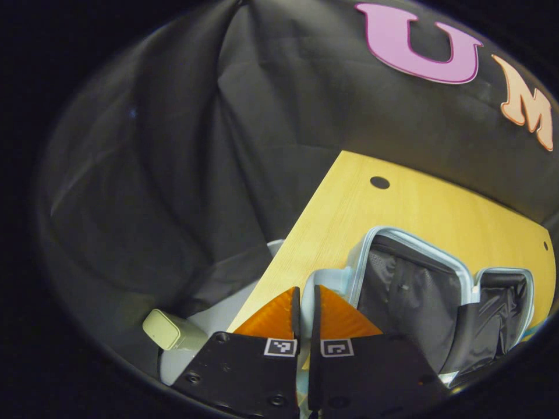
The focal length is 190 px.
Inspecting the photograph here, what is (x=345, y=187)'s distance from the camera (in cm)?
40.2

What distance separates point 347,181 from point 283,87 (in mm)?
348

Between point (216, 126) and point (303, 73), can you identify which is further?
point (216, 126)

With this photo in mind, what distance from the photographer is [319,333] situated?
0.249 feet

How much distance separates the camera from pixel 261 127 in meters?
0.529

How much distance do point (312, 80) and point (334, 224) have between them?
0.416m

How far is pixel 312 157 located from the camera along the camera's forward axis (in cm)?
56.3

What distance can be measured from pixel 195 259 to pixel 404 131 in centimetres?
81.0

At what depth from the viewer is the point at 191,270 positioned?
61.2cm

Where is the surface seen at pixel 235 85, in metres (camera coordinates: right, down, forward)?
(-0.152, -0.417, 0.432)

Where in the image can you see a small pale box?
[162, 329]

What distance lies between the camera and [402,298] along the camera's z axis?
191mm

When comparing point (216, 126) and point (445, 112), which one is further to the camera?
point (216, 126)

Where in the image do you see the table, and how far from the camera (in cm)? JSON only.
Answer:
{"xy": [404, 203], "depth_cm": 35.1}

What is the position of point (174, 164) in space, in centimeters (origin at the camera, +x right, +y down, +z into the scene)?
(-29.5, -13.8, 44.6)

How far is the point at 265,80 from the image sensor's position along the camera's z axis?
1.344ft

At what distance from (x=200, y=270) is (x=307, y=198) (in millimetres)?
527

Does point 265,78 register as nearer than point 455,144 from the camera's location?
No

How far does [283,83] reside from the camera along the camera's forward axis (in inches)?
15.87

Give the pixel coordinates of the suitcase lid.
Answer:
(329, 278)
